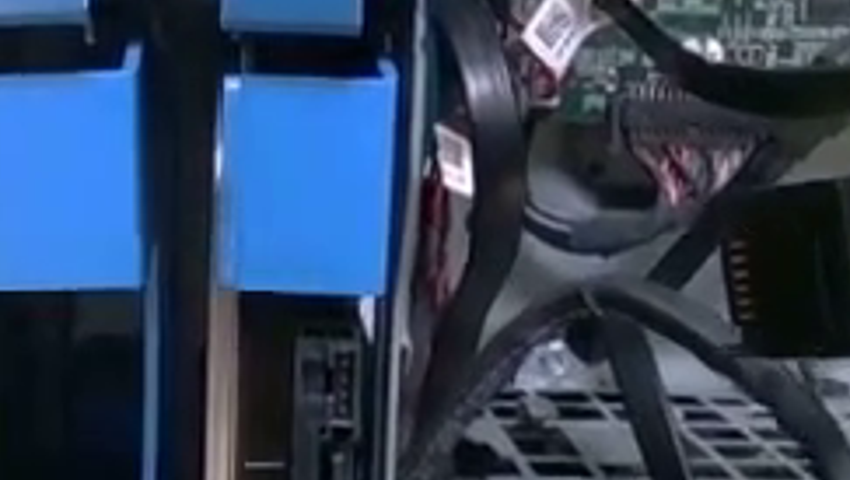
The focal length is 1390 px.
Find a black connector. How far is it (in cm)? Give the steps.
Position in the image: (809, 254)
Edge pixels: (799, 182), (824, 356)
Span in pixels = sqrt((824 - 799)^2 + (356 - 182)^2) = 176 px
True span ≈ 1.4 cm
Depth = focal length * true span / span in pixels = 1390 * 1.4 / 176 = 11.1 cm
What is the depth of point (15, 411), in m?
0.299
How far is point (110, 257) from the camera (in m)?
0.167
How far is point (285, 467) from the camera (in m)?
0.177
